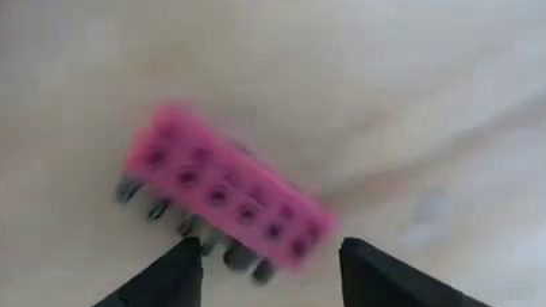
Compare the surface at (114, 139) with the surface at (169, 299): which one is closer to the camera?
the surface at (169, 299)

How far off is the surface at (247, 12) from whoever took this picture?
about 97mm

distance from the pink bit holder @ (227, 190) to the surface at (408, 204)?
about 52mm

How far off is the pink bit holder @ (227, 190) from whoever took this picture?
about 98mm

Which of the two, the surface at (393, 252) or the surface at (61, 204), is further from the camera?
the surface at (393, 252)

